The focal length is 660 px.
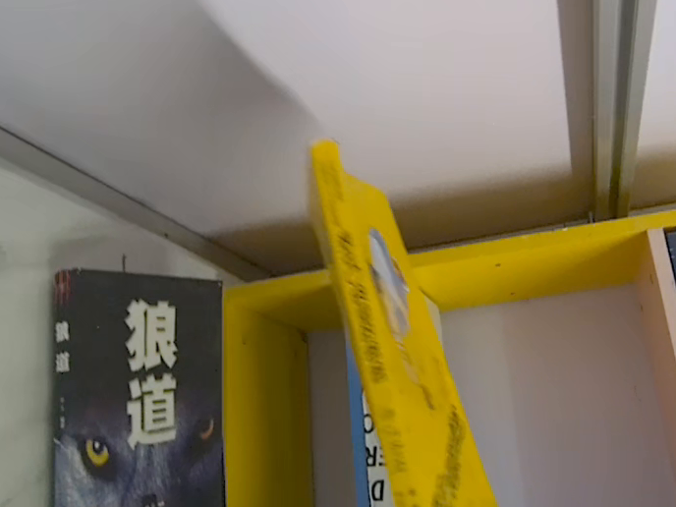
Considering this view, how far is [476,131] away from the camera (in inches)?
20.11

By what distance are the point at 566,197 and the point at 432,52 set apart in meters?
0.320

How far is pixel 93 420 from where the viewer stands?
1.442ft

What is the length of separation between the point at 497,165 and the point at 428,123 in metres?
0.114

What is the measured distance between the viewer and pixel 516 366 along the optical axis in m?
0.741

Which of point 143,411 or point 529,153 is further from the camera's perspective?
point 529,153

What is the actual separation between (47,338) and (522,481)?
0.499 meters

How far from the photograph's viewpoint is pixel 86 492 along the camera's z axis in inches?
16.94

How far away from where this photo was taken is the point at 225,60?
403mm

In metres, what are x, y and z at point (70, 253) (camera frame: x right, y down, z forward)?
(-0.184, -0.003, 0.475)

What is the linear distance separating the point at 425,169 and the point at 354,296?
31.3cm

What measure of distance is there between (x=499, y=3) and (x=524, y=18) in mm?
23

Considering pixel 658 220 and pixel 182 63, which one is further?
pixel 658 220

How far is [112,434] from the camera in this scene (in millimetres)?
452

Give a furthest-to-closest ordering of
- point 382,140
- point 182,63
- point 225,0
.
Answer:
point 382,140 > point 182,63 > point 225,0

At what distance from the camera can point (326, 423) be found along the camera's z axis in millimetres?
813

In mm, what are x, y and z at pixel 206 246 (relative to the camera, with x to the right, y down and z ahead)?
(-133, -11, 696)

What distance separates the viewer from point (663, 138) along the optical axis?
53.9 cm

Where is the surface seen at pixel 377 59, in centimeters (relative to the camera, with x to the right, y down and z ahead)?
(2.6, -11.7, 41.1)

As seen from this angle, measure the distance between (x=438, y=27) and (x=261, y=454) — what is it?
45.9cm

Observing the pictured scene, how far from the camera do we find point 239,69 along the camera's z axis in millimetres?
413

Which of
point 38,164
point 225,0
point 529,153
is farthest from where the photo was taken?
point 529,153

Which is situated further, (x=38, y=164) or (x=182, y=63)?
(x=38, y=164)
